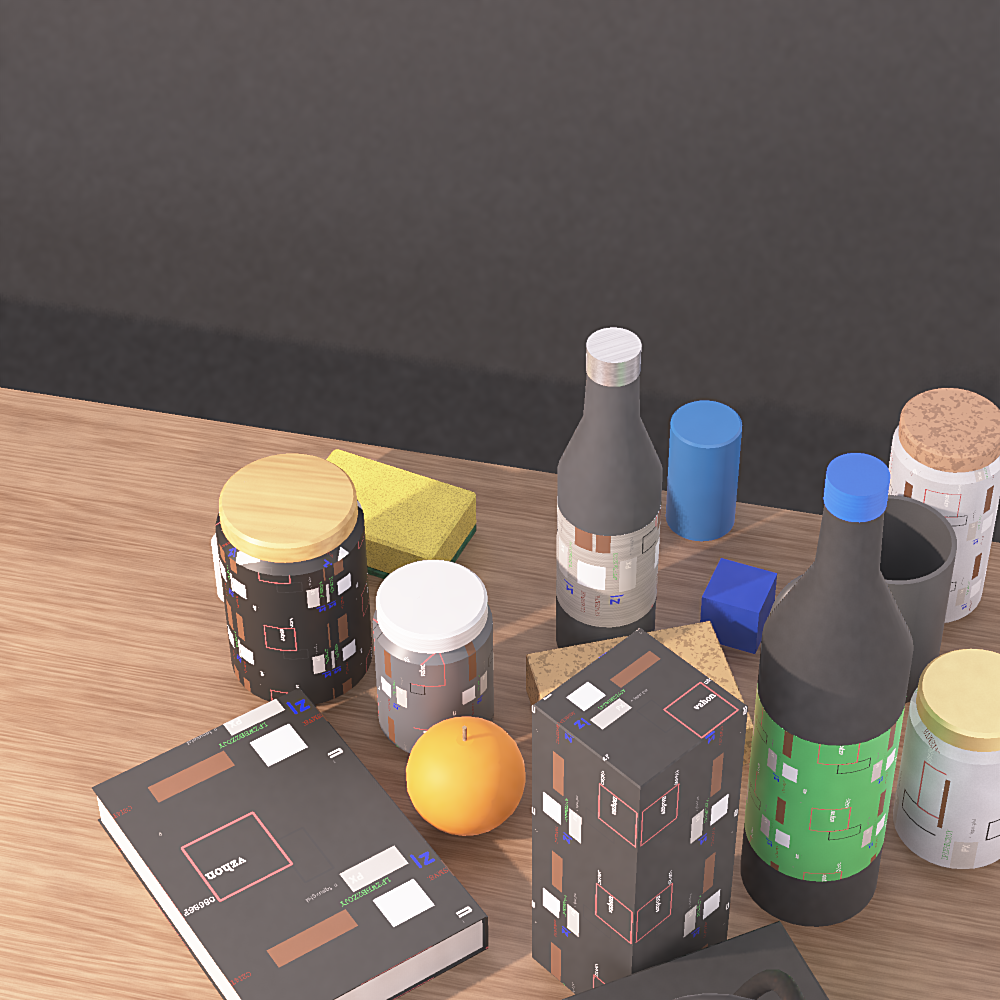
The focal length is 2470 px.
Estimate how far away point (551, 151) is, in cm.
183.7
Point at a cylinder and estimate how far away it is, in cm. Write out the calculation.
Location: (703, 470)
Edges: (700, 540), (707, 401)
Size in pixels = √((707 - 700)² + (540 - 401)²) = 139 px
True size ≈ 9.1 cm
Distance from the camera = focal length × true size / size in pixels = 2470 × 9.1 / 139 = 161.7 cm
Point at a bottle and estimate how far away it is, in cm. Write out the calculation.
Location: (828, 716)
Edges: (758, 679), (905, 700)
Size in pixels = √((905 - 758)² + (700 - 679)²) = 148 px
True size ≈ 7.4 cm
Distance from the camera = focal length × true size / size in pixels = 2470 × 7.4 / 148 = 123.5 cm
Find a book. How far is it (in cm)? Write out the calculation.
Location: (289, 863)
Edges: (183, 942), (390, 797)
Size in pixels = √((390 - 183)² + (942 - 797)²) = 253 px
True size ≈ 13.9 cm
Distance from the camera = focal length × true size / size in pixels = 2470 × 13.9 / 253 = 135.7 cm
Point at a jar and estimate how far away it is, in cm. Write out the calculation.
Location: (432, 649)
Edges: (428, 560), (438, 722)
Size in pixels = √((438 - 428)² + (722 - 560)²) = 162 px
True size ≈ 9.3 cm
Distance from the camera = focal length × true size / size in pixels = 2470 × 9.3 / 162 = 141.8 cm
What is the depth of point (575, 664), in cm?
144.4
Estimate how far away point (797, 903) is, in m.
1.334
